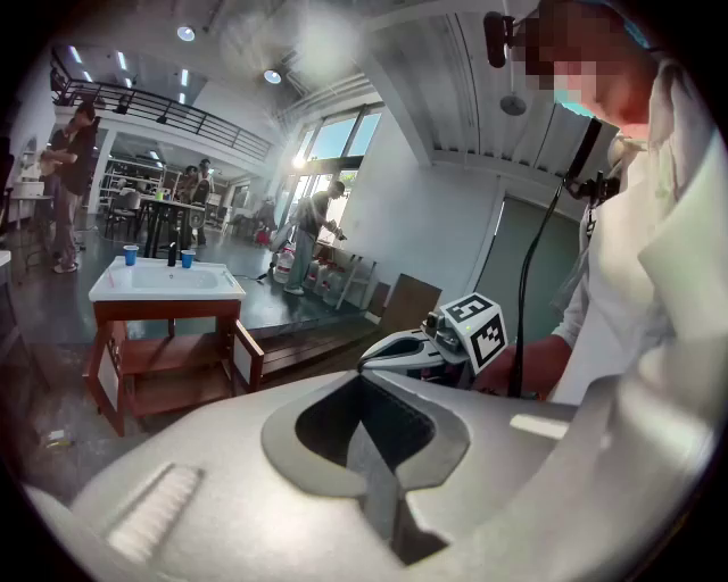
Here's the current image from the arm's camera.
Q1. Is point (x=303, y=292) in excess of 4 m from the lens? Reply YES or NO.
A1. NO

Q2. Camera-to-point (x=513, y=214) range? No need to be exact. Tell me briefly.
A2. Measured from the camera, point (x=513, y=214) is 1.7 m away.

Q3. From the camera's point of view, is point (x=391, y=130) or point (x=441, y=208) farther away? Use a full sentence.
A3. Between point (x=391, y=130) and point (x=441, y=208), the one that lies farther from the camera is point (x=391, y=130).

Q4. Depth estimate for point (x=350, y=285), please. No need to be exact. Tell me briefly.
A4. Measured from the camera, point (x=350, y=285) is 2.5 m away.

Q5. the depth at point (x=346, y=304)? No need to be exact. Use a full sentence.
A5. The distance between the camera and point (x=346, y=304) comes out to 2.5 m.

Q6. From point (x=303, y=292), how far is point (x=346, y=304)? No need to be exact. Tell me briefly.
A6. The 3D distance between point (x=303, y=292) and point (x=346, y=304) comes to 0.6 m.

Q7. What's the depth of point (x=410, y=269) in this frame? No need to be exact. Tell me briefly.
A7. The distance between the lens and point (x=410, y=269) is 2.3 m.

